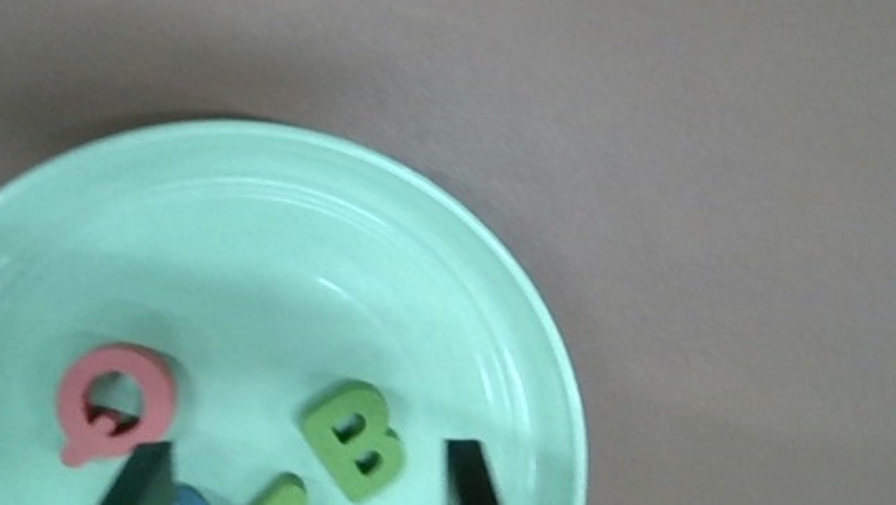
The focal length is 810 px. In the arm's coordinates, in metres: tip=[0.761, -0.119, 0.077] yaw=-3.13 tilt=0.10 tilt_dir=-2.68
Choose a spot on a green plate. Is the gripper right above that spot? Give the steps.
Green plate: pixel (279, 258)
Going straight down, the gripper lands at: (299, 374)
Offset right in the picture ≈ -0.005 m
Offset up in the picture ≈ 0.034 m
Picture right, in the arm's axes = (cos(yaw), sin(yaw)) = (cos(-3.13), sin(-3.13)) = (-1.000, -0.012)
Picture up, in the arm's axes = (-sin(yaw), cos(yaw)) = (0.012, -1.000)
Move = offset right * picture right + offset up * picture up = -0.005 * (-1.000, -0.012) + 0.034 * (0.012, -1.000) = (0.005, -0.034) m
Goal = tip + move = (0.761, -0.119) + (0.005, -0.034) = (0.766, -0.153) m
Distance to move = sqrt(0.005^2 + (-0.034)^2) = 0.034 m
Lined up (within 0.02 m)? 0.034 >= 0.02, so no
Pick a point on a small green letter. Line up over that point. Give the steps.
Small green letter: pixel (348, 432)
Going straight down, the gripper lands at: (299, 374)
Offset right in the picture ≈ 0.014 m
Offset up in the picture ≈ -0.017 m
Picture right, in the arm's axes = (cos(yaw), sin(yaw)) = (cos(-3.13), sin(-3.13)) = (-1.000, -0.012)
Picture up, in the arm's axes = (-sin(yaw), cos(yaw)) = (0.012, -1.000)
Move = offset right * picture right + offset up * picture up = 0.014 * (-1.000, -0.012) + (-0.017) * (0.012, -1.000) = (-0.014, 0.017) m
Goal = tip + move = (0.761, -0.119) + (-0.014, 0.017) = (0.747, -0.102) m
Distance to move = sqrt((-0.014)^2 + 0.017^2) = 0.022 m
Lined up to begin with (within 0.02 m)? 0.022 >= 0.02, so no
